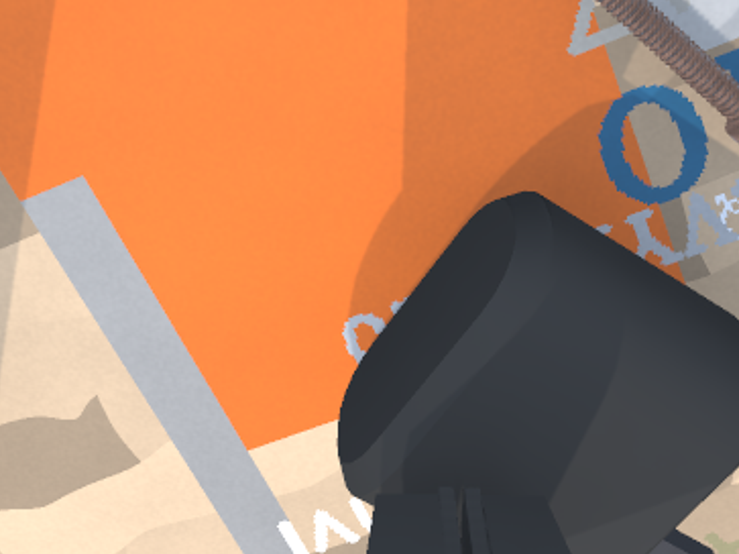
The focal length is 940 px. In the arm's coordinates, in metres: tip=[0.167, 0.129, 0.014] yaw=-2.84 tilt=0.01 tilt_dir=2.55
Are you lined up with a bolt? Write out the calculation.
Bolt: pixel (687, 60)
Where the gripper would land: (452, 509)
Offset right in the picture ≈ 0.026 m
Offset up in the picture ≈ 0.046 m
Picture right, in the arm's axes = (cos(yaw), sin(yaw)) = (cos(-2.84), sin(-2.84)) = (-0.955, -0.297)
Picture up, in the arm's axes = (-sin(yaw), cos(yaw)) = (0.297, -0.955)
Move = offset right · picture right + offset up · picture up = 0.026 · (-0.955, -0.297) + 0.046 · (0.297, -0.955) = (-0.011, -0.052) m
New position = tip + move = (0.167, 0.129) + (-0.011, -0.052) = (0.156, 0.077) m
Length of the move = √((-0.011)² + (-0.052)²) = 0.053 m
Lined up (within 0.02 m)? 0.053 ≥ 0.02, so no
